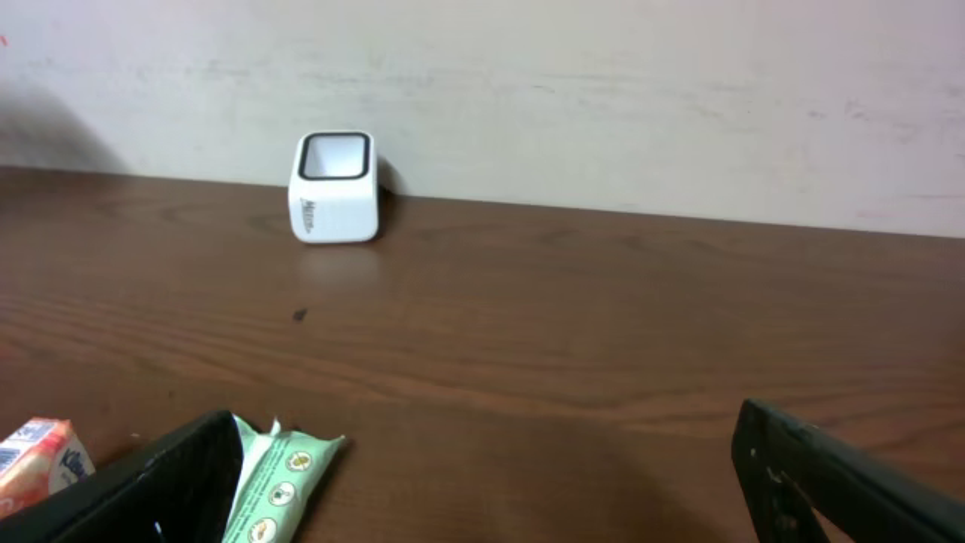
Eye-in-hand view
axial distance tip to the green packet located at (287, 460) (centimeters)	11.4
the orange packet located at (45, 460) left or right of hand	left
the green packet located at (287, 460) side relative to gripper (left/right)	left
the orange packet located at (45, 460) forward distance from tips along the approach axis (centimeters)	9.4
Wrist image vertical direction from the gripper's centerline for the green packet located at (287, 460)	down
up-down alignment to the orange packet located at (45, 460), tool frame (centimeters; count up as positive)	-10.3
